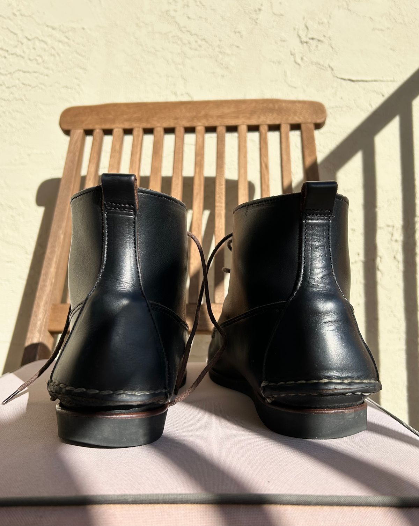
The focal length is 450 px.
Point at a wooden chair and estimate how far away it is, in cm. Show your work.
Pixel: (161, 126)
Opposite edges: (27, 336), (319, 103)
Span in the image = sqrt((319 - 27)^2 + (336 - 103)^2) = 374 px
Physical span: about 55.8 cm
Distance from the camera = focal length * physical span / span in the image = 450 * 55.8 / 374 = 67.1 cm
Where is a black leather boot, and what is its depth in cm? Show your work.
Pixel: (121, 314)
Opposite edges: (109, 445), (134, 175)
Span in the image = sqrt((134 - 109)^2 + (445 - 175)^2) = 271 px
Physical span: about 20.8 cm
Distance from the camera = focal length * physical span / span in the image = 450 * 20.8 / 271 = 34.5 cm
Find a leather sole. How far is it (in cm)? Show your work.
Pixel: (300, 416)
Opposite edges: (211, 379), (364, 429)
Span in the image = sqrt((364 - 211)^2 + (429 - 379)^2) = 161 px
Physical span: about 11.8 cm
Distance from the camera = focal length * physical span / span in the image = 450 * 11.8 / 161 = 33.0 cm
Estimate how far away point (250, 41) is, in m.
0.79
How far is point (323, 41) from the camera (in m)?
0.78
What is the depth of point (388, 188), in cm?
75.4
